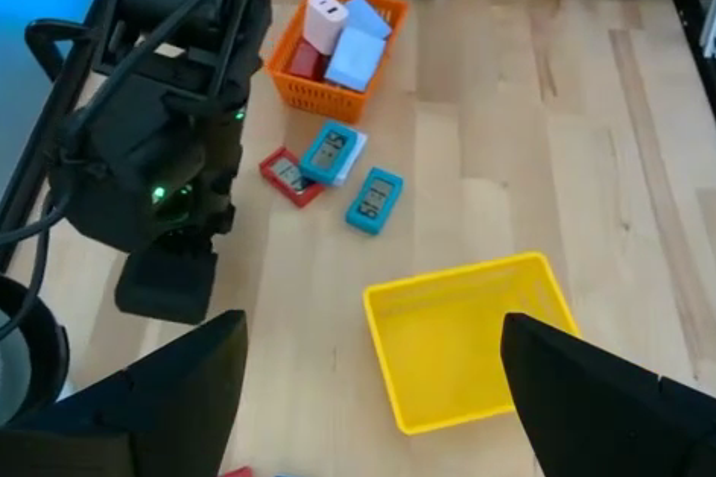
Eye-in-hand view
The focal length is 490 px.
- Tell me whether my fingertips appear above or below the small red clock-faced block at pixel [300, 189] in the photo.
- below
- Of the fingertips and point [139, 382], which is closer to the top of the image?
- the fingertips
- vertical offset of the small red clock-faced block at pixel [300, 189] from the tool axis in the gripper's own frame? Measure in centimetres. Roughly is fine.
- down by 6 centimetres
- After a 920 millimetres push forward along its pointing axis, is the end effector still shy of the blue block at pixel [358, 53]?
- no
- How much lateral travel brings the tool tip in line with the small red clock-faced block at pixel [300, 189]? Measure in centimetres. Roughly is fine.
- left by 4 centimetres
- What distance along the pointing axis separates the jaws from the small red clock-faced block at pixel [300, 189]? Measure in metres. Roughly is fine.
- 0.38 metres
